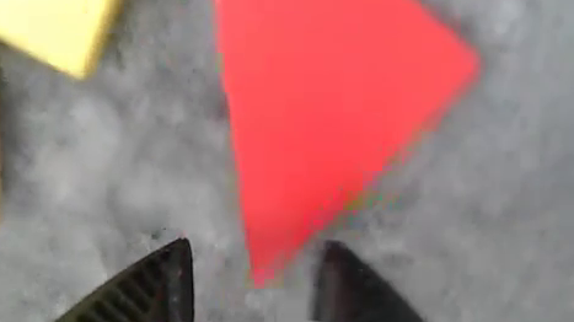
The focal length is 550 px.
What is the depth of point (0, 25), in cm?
11.5
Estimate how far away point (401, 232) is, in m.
0.135
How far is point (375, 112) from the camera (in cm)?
11.9
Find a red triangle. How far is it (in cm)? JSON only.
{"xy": [341, 65], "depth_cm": 11.6}
